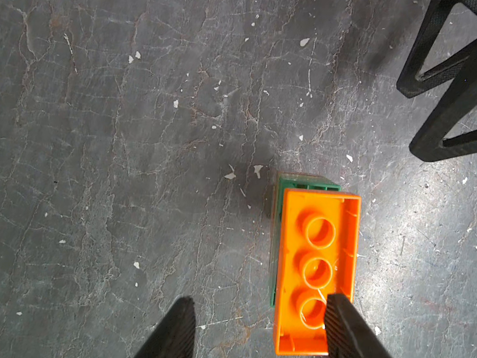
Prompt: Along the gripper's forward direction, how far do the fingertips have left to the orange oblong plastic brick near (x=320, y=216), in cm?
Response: Roughly 3.5 centimeters ahead of the tips.

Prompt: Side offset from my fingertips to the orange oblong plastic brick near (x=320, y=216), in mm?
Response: 25 millimeters to the right, roughly.

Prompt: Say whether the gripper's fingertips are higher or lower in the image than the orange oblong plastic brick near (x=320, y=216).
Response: The gripper's fingertips are lower in the image.

